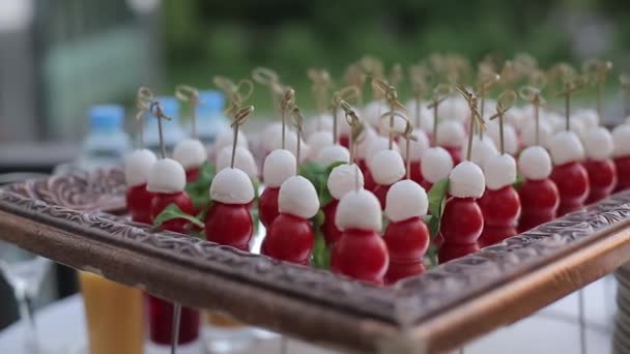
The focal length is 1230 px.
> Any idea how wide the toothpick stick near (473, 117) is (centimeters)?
0.7 cm
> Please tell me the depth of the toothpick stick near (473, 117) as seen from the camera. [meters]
0.798 m
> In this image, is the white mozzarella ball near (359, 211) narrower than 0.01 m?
no
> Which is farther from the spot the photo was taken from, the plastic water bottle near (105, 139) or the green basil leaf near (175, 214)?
the plastic water bottle
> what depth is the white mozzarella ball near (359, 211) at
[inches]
28.8 in
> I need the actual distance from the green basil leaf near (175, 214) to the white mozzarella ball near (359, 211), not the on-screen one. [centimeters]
13.7 cm
